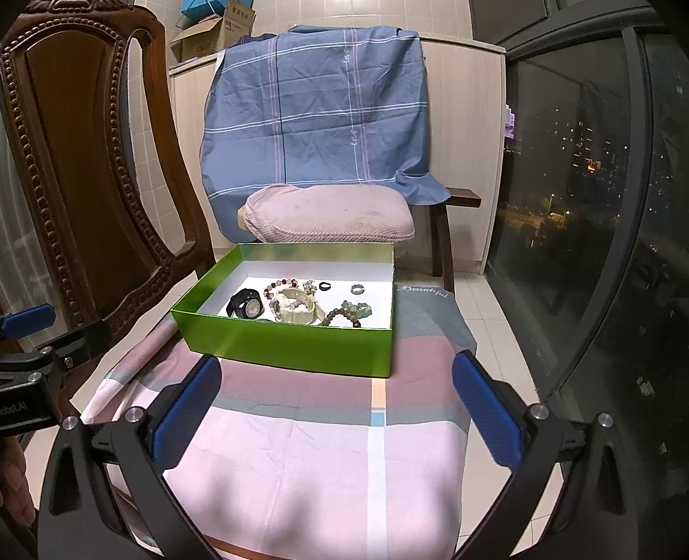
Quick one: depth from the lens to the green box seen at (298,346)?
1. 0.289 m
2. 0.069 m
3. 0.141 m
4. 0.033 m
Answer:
1.
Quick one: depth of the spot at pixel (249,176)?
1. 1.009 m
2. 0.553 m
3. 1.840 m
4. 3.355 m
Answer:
1.
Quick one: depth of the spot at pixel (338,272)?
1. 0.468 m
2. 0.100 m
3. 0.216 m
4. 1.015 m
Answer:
1.
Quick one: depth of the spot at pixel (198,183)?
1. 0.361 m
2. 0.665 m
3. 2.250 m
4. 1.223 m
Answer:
4.
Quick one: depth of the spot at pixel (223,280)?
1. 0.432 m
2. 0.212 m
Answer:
1.
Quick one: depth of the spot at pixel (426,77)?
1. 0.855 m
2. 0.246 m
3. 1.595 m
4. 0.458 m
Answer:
1.
